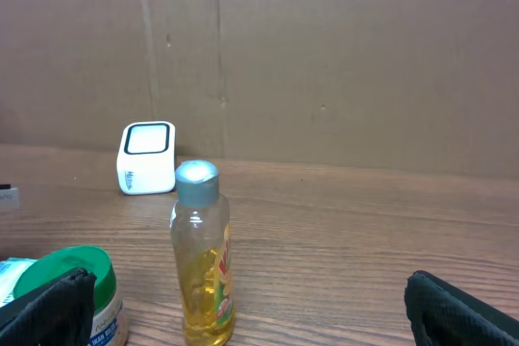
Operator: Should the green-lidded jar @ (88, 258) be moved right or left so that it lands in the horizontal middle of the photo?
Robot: right
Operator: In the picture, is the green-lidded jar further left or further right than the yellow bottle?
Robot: left
